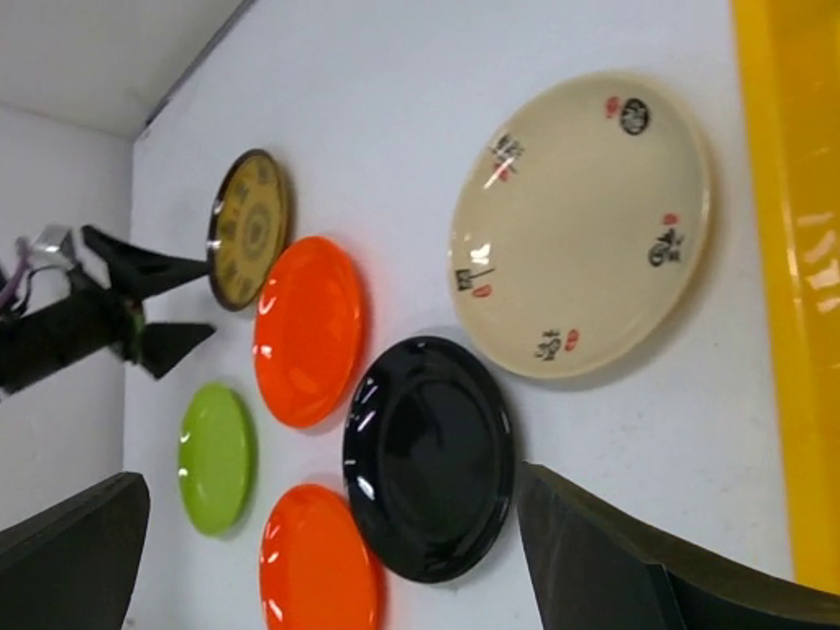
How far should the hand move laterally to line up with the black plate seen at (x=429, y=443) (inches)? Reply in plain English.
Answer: Best guess: 2.1 inches right.
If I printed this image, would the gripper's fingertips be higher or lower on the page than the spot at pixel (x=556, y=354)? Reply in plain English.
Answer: In the image, the gripper's fingertips appear lower than the spot at pixel (x=556, y=354).
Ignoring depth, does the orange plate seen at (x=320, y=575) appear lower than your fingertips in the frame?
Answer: Yes.
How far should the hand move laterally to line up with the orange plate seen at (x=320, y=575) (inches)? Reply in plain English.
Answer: Best guess: 0.8 inches left.
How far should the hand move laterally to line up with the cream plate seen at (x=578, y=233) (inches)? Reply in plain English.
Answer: Best guess: 4.8 inches right.
